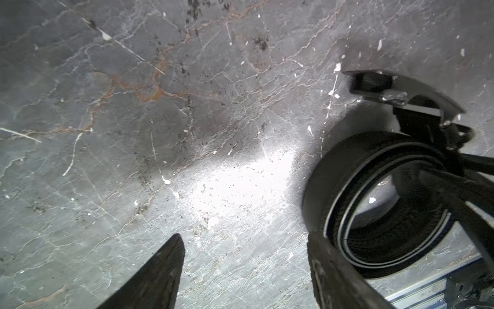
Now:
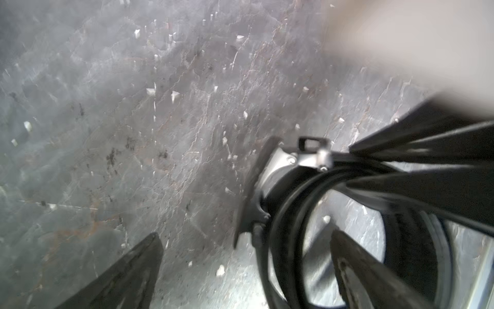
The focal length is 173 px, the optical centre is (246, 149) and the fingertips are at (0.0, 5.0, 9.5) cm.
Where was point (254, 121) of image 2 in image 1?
[381, 62]
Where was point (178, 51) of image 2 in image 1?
out of view
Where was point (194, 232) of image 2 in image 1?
[259, 155]
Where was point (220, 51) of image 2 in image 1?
out of view
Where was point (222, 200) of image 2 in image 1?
[299, 138]
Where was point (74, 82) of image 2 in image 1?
out of view
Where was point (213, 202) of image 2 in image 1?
[289, 134]
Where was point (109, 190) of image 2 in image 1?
[182, 56]
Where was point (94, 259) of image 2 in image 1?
[152, 130]
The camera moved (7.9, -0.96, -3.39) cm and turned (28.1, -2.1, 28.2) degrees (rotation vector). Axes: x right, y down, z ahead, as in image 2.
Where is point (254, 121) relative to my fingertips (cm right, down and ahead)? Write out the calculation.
Same point in image 1: (381, 62)
Lens distortion: small
Without the rotation = (381, 62) rotated by (-28.1, 2.1, -28.2) degrees = (336, 104)
Shift in x = 336 - 254 = 82 px
Pixels from centre = 336 - 246 = 90 px
Depth = (focal length * move right - pixels from centre * move ahead) / shift = (173 * 7.9 - 90 * (-3.39)) / 82 = (1366.7 - (-305.1)) / 82 = 1671.8 / 82 = 20.4 cm
Right of the camera: about 0.9 cm
Down from the camera: about -3.1 cm
Offset = (right, down, depth) - fingertips = (0.9, -3.1, 20.4) - (0.0, 5.0, 9.5) = (0.9, -8.1, 10.9) cm
Between the fingers? no
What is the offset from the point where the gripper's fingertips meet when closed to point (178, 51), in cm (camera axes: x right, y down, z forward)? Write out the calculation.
Same point in image 1: out of view, so can't triangulate
Depth: about 20.8 cm
Right of the camera: about -8.1 cm
Down from the camera: about -11.1 cm
Offset = (right, down, depth) - fingertips = (-8.1, -11.1, 20.8) - (0.0, 5.0, 9.5) = (-8.1, -16.1, 11.3) cm
Between the fingers? no
